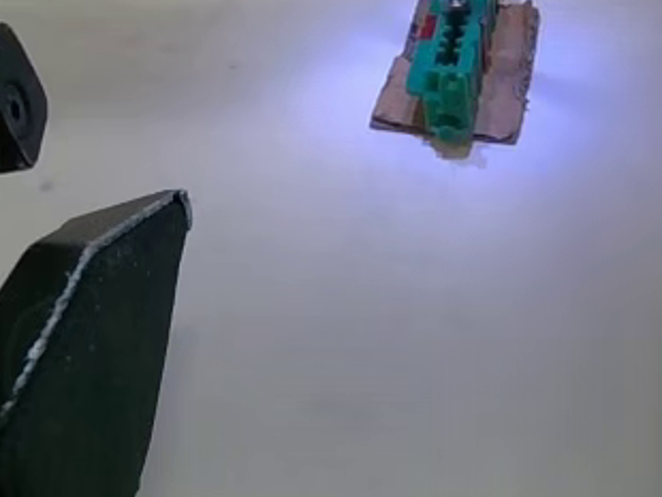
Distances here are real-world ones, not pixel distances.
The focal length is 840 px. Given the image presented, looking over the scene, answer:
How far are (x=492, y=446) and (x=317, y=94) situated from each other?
81 mm

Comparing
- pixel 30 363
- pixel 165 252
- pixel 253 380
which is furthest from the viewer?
pixel 253 380

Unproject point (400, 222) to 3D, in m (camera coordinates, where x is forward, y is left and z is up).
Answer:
(0.143, -0.012, 0.004)

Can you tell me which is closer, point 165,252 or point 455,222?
point 165,252

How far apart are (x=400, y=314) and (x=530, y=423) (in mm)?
26

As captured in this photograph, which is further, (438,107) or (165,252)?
(438,107)

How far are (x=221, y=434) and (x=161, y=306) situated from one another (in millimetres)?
32

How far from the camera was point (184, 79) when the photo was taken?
176 millimetres

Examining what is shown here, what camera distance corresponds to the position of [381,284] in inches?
5.34

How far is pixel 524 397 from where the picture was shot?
11.9 cm

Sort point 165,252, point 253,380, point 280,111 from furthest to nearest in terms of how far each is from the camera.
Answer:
point 280,111, point 253,380, point 165,252

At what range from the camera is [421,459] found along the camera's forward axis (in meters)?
0.116

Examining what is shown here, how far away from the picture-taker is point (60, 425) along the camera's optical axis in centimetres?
7.1

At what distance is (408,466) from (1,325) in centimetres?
6.2

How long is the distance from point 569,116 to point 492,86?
1.6 centimetres

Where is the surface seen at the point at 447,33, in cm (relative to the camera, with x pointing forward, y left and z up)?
(15.0, -2.1, 3.9)

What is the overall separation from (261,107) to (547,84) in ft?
0.185

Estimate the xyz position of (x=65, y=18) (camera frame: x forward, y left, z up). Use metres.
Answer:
(0.197, 0.061, 0.054)

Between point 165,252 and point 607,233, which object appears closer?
point 165,252

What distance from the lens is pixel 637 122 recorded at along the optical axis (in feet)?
0.488

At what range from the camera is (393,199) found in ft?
0.482

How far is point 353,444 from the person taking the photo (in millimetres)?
119

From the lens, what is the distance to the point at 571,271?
13.1 cm
